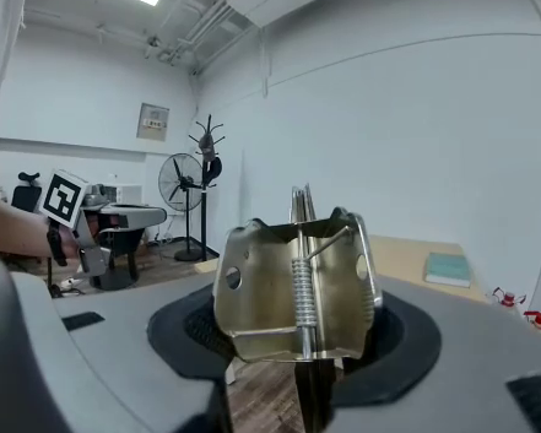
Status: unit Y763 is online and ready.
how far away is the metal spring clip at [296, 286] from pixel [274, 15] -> About 2.38 m
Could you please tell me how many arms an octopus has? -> An octopus has eight arms.
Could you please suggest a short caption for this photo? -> Gripper holding a metal clip
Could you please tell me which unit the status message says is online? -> Y763
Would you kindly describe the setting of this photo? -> It is an indoor room with white walls, a wood-look floor and pipes along the ceiling.
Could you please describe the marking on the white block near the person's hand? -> A black and white square marker pattern
